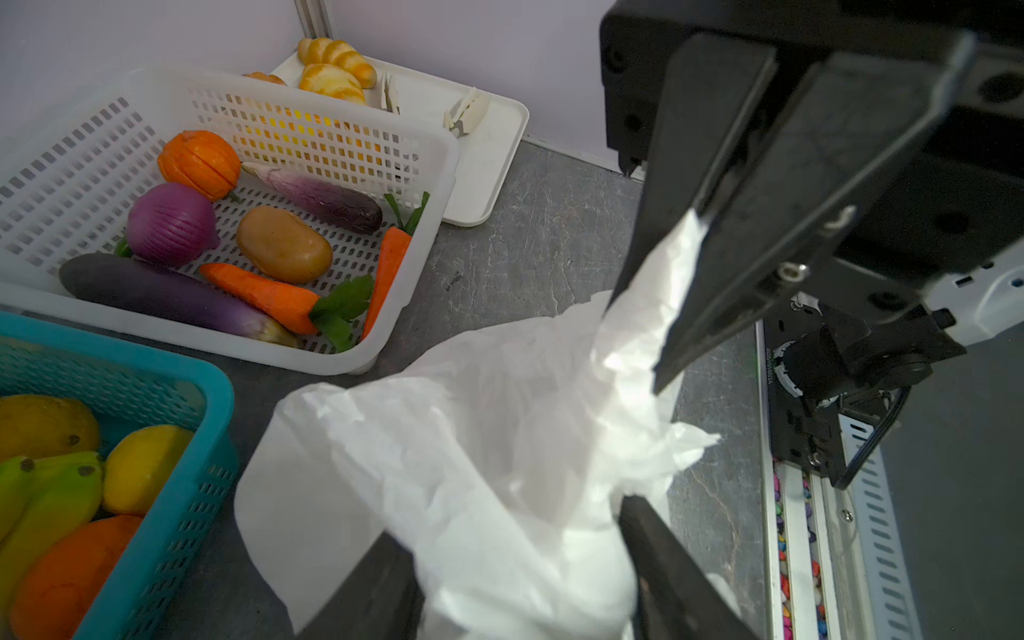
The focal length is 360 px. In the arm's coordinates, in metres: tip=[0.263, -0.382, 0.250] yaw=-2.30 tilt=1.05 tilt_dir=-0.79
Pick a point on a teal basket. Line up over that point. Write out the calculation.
Teal basket: pixel (140, 385)
Going straight down, the gripper lands at: (484, 555)
Error right in the picture ~ -0.236 m
Error up in the picture ~ 0.089 m
Picture right, in the arm's axes = (cos(yaw), sin(yaw)) = (cos(-2.30), sin(-2.30)) = (-0.666, -0.746)
Picture up, in the arm's axes = (-sin(yaw), cos(yaw)) = (0.746, -0.666)
Move = error right * picture right + error up * picture up = -0.236 * (-0.666, -0.746) + 0.089 * (0.746, -0.666) = (0.224, 0.117) m
Goal = tip + move = (0.263, -0.382) + (0.224, 0.117) = (0.487, -0.265) m
Distance to move = sqrt(0.224**2 + 0.117**2) = 0.253 m
Lined up already (within 0.02 m)? 0.253 >= 0.02, so no
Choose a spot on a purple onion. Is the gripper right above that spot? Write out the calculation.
Purple onion: pixel (172, 221)
Going straight down, the gripper lands at: (484, 555)
Error right in the picture ~ -0.295 m
Error up in the picture ~ 0.240 m
Picture right, in the arm's axes = (cos(yaw), sin(yaw)) = (cos(-2.30), sin(-2.30)) = (-0.666, -0.746)
Picture up, in the arm's axes = (-sin(yaw), cos(yaw)) = (0.746, -0.666)
Move = error right * picture right + error up * picture up = -0.295 * (-0.666, -0.746) + 0.240 * (0.746, -0.666) = (0.376, 0.060) m
Goal = tip + move = (0.263, -0.382) + (0.376, 0.060) = (0.639, -0.322) m
Distance to move = sqrt(0.376**2 + 0.060**2) = 0.381 m
Lined up (within 0.02 m)? 0.381 >= 0.02, so no
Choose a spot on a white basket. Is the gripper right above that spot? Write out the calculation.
White basket: pixel (371, 150)
Going straight down, the gripper lands at: (484, 555)
Error right in the picture ~ -0.140 m
Error up in the picture ~ 0.349 m
Picture right, in the arm's axes = (cos(yaw), sin(yaw)) = (cos(-2.30), sin(-2.30)) = (-0.666, -0.746)
Picture up, in the arm's axes = (-sin(yaw), cos(yaw)) = (0.746, -0.666)
Move = error right * picture right + error up * picture up = -0.140 * (-0.666, -0.746) + 0.349 * (0.746, -0.666) = (0.354, -0.128) m
Goal = tip + move = (0.263, -0.382) + (0.354, -0.128) = (0.617, -0.510) m
Distance to move = sqrt(0.354**2 + (-0.128)**2) = 0.376 m
Lined up (within 0.02 m)? 0.376 >= 0.02, so no
